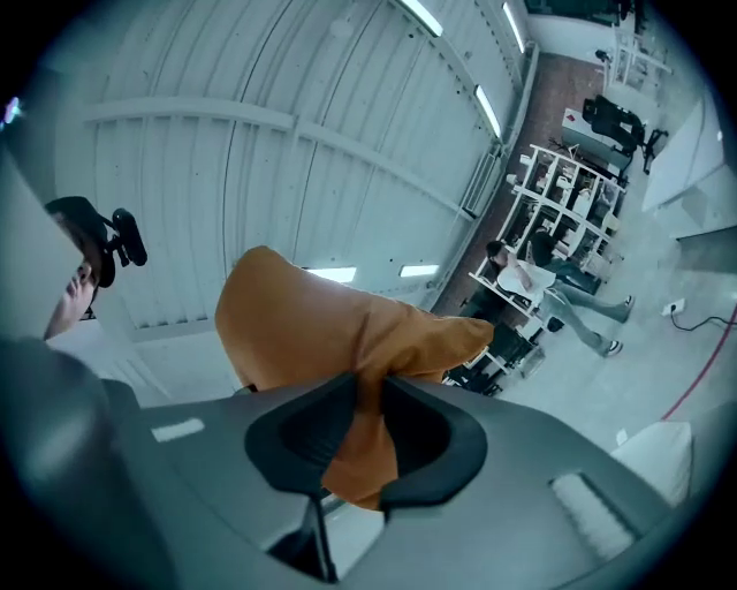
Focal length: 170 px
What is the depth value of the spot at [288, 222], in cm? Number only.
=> 202.1
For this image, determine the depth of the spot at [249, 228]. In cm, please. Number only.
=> 173.4
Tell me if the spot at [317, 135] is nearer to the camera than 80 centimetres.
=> No
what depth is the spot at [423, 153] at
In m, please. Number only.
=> 2.434
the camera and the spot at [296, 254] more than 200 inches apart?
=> No
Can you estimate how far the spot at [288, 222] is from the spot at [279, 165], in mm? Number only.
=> 712
